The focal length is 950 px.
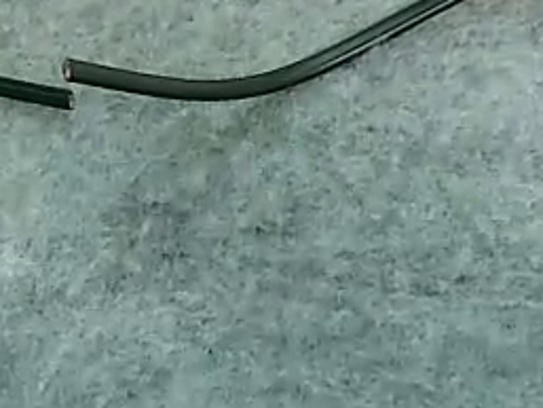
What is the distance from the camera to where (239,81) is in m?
0.218

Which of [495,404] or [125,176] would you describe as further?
[125,176]

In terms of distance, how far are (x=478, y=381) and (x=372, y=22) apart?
91 millimetres

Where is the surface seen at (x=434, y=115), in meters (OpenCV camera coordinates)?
(0.037, -0.020, 0.221)

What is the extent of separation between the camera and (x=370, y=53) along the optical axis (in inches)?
9.06

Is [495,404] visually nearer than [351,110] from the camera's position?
Yes

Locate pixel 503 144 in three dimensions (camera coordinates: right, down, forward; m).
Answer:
(0.051, -0.013, 0.217)

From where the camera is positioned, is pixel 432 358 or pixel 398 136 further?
pixel 398 136

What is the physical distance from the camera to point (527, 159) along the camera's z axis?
215mm

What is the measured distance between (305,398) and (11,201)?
82 millimetres

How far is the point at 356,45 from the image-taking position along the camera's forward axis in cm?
22.8

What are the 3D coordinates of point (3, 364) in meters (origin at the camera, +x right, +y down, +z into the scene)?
(-0.057, 0.034, 0.200)

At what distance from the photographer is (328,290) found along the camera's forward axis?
0.203 m

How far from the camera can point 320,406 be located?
7.54 inches

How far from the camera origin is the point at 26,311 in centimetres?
20.5

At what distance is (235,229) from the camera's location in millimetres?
211

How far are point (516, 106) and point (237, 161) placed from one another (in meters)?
0.064

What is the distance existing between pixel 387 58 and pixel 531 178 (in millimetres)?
44

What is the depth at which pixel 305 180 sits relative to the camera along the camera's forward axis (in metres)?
0.215

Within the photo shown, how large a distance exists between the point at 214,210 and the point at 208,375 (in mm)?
38

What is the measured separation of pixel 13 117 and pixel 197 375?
79mm
